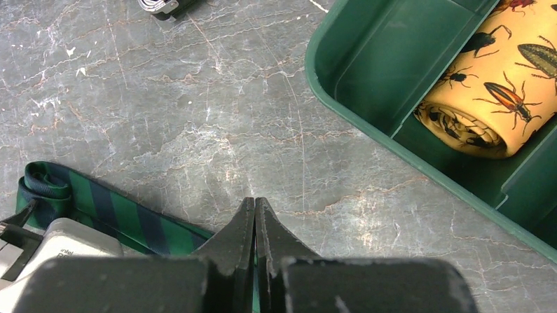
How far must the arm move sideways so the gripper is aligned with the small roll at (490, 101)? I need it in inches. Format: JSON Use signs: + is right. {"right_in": 4.4}
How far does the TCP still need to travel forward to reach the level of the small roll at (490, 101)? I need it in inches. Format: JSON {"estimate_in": 1.3}
